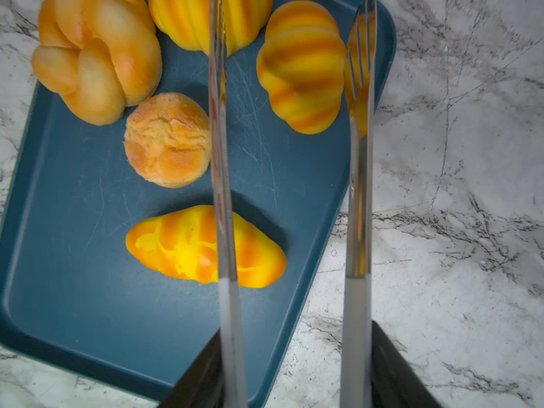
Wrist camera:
Quick one: is the round bun at pixel x=168, y=145 leftward of the tool tip?
(a) No
(b) Yes
Answer: b
Give the up/down error between the gripper's forward axis and the bread at pixel x=96, y=59, measured in the wrist camera view.
(a) up 9.9 cm
(b) down 9.9 cm
Answer: a
Give the depth of the ridged golden croissant at pixel x=180, y=16 relative to the camera.
(a) 79.6 cm
(b) 36.3 cm
(c) 16.6 cm
Answer: c
Should the TCP slide left or right to align with the ridged golden croissant at pixel x=180, y=16?
(a) left
(b) right
Answer: a
